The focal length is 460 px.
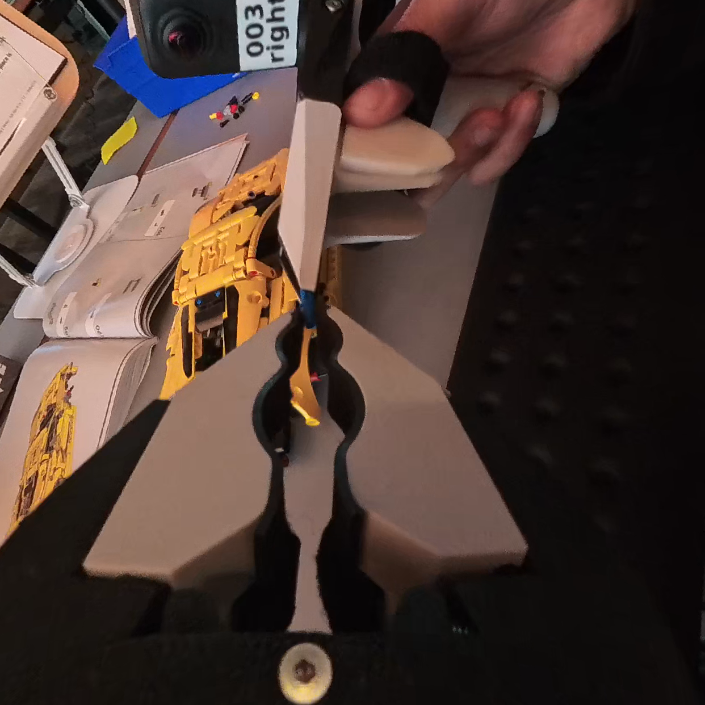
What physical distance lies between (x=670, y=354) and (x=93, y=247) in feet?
1.866

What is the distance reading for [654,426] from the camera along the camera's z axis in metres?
0.181

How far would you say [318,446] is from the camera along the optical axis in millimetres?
274

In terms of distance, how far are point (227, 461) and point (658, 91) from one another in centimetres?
28.7

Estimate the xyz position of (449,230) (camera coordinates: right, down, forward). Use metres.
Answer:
(0.061, -0.079, 0.301)

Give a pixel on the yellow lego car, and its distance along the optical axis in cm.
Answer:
(226,258), 28.9 cm

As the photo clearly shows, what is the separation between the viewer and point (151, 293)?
0.404 m

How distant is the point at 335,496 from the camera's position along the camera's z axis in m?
0.082

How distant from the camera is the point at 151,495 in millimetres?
72

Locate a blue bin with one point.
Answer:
(164, 89)

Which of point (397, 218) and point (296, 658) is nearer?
point (296, 658)

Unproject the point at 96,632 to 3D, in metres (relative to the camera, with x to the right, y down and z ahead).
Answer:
(-0.032, 0.035, 0.054)

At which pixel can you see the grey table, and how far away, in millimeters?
(408, 294), 293 millimeters

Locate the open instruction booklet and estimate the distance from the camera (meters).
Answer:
[120, 258], 0.483 meters

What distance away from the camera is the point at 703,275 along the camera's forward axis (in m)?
0.198

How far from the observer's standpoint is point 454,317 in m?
0.270

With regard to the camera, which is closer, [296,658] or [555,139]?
[296,658]

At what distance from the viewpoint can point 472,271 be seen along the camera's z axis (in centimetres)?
27.8

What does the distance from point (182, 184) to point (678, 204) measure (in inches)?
18.75

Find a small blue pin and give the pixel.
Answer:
[307,301]

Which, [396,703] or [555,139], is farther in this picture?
[555,139]

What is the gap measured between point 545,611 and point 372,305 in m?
0.251
